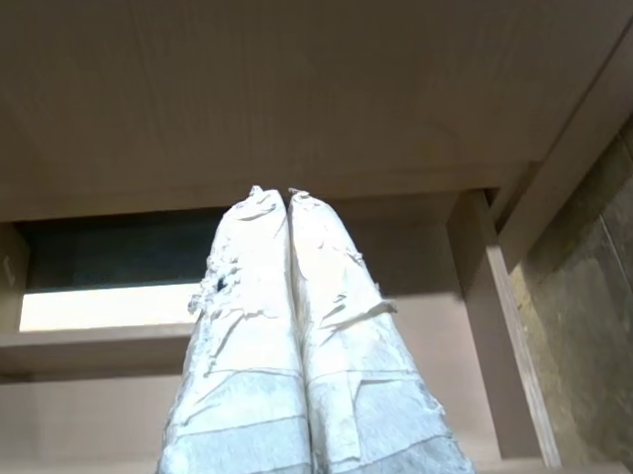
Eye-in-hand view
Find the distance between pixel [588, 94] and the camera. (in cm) 59.5 centimeters
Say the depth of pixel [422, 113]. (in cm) 58.8 centimeters
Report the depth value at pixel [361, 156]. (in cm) 63.9 centimeters
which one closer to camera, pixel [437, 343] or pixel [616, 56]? pixel [616, 56]
